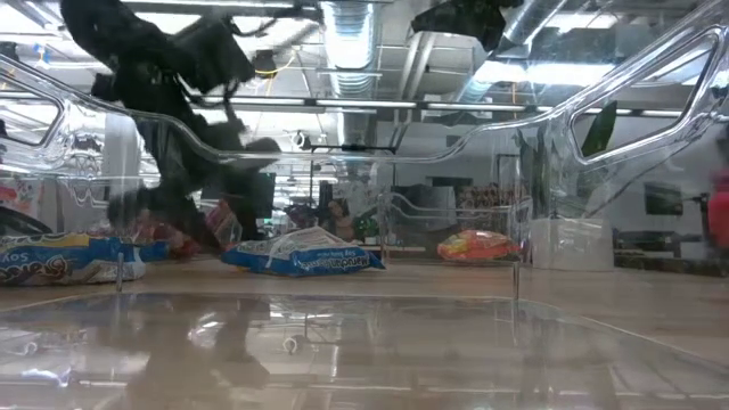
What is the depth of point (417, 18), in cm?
38.8
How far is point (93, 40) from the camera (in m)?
0.370
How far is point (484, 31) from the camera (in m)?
0.432
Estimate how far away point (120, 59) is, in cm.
38.6
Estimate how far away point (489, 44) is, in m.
0.417
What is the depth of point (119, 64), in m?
0.393
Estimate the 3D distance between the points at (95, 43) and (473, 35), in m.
0.386
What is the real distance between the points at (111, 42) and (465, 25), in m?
0.357
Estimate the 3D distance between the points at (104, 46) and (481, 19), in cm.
38.6
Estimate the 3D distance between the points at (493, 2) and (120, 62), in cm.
39.7
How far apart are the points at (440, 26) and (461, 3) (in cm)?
3.5
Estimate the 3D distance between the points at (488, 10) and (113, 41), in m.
0.387
